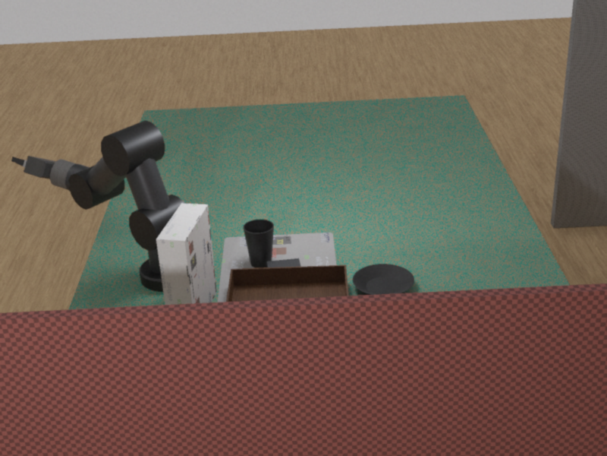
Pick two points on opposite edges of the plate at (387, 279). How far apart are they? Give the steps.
Physical size ≈ 14.0 cm
Endpoints: (353, 279), (413, 279)
Size in pixels = 413 − 353 = 60 px
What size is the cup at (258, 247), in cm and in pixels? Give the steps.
Physical size ≈ 11.9 cm
Endpoints: (258, 219), (258, 267)
Size in pixels = 267 − 219 = 48 px
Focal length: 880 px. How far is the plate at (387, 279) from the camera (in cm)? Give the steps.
Distance = focal length × physical size ÷ size in pixels = 880 × 14.0 ÷ 60 = 205.3 cm
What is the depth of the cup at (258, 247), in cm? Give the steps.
Distance = focal length × physical size ÷ size in pixels = 880 × 11.9 ÷ 48 = 218.2 cm
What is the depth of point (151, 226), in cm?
199.0
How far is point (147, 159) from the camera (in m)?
1.993
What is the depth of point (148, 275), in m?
2.074
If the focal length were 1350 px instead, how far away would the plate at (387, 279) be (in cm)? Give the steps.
Distance = focal length × physical size ÷ size in pixels = 1350 × 14.0 ÷ 60 = 315.0 cm
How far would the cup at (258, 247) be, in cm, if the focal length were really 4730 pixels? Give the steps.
Distance = focal length × physical size ÷ size in pixels = 4730 × 11.9 ÷ 48 = 1172.6 cm
